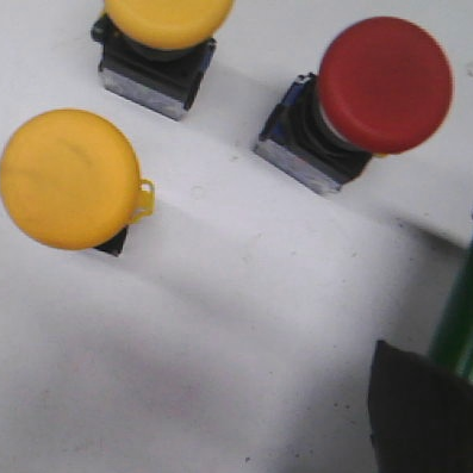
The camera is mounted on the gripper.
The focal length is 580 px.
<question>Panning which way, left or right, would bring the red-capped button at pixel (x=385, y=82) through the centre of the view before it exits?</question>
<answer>right</answer>
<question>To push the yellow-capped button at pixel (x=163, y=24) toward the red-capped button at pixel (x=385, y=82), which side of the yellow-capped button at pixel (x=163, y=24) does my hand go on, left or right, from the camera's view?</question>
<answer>left</answer>
